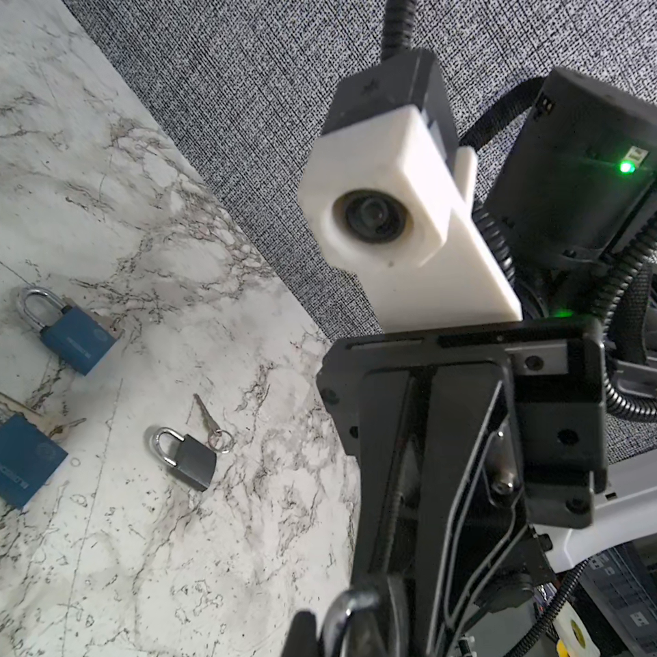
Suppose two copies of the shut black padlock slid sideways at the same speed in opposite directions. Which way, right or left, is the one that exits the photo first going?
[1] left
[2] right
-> 1
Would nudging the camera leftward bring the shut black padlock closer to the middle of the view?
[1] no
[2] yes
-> 2
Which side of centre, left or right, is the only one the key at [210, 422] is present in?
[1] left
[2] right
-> 1
